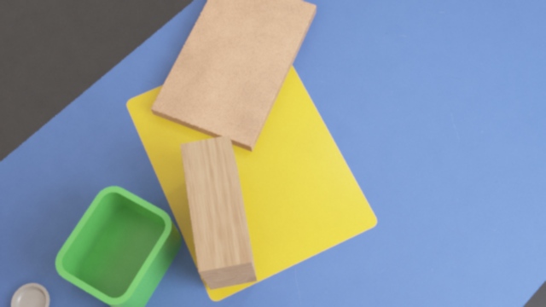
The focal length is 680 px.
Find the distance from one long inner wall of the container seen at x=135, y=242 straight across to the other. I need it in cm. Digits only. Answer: 9.4
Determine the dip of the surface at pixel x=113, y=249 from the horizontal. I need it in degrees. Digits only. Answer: 0
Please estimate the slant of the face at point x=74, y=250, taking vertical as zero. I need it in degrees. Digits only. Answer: 0
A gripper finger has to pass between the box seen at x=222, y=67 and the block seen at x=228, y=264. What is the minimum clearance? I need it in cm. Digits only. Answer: 3.0
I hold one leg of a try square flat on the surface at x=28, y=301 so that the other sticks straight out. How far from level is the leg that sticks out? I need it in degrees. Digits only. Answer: 90
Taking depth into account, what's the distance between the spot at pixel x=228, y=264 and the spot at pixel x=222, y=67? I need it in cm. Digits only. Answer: 33.3
